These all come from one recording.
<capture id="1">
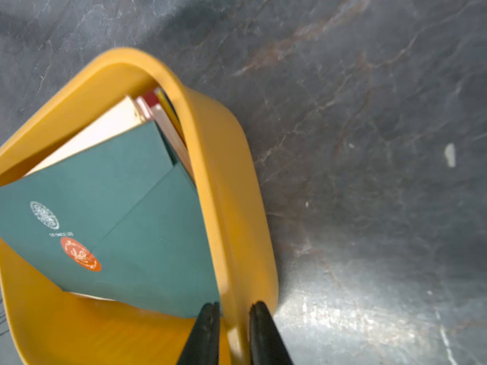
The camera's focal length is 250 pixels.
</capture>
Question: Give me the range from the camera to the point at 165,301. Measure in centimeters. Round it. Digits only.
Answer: 16

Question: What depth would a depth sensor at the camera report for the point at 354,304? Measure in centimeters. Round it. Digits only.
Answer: 13

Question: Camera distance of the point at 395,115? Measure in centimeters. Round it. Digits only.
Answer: 11

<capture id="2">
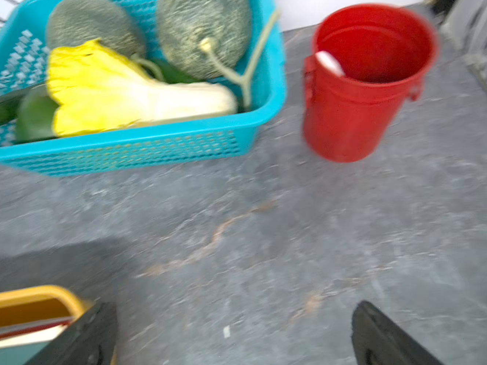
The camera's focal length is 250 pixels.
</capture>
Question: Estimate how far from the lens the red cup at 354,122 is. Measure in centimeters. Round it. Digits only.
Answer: 24

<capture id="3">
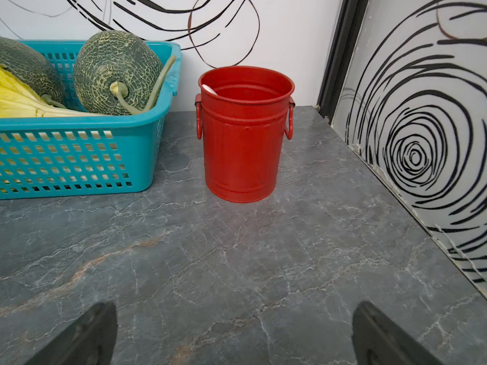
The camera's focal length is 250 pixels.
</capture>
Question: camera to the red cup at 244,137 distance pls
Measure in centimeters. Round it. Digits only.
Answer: 24

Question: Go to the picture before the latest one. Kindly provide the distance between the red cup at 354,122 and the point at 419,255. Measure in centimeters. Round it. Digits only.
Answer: 14

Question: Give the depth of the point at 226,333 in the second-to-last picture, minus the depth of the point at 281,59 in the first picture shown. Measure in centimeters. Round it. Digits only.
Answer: 11

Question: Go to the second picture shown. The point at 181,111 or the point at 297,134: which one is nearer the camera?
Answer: point at 181,111

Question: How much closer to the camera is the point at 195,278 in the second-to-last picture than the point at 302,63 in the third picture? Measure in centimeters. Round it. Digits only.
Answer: 21

